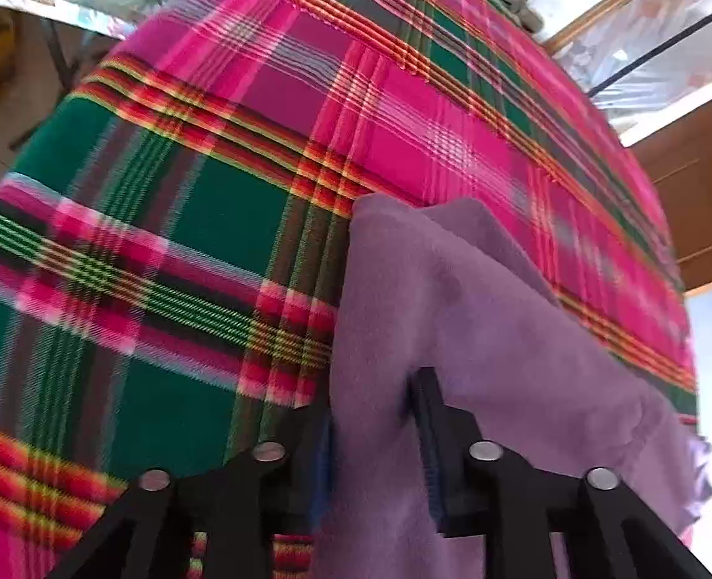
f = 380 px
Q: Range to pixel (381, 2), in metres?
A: 0.229 metres.
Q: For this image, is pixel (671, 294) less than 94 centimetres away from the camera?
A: Yes.
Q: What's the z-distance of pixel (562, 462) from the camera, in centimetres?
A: 15.7 centimetres.
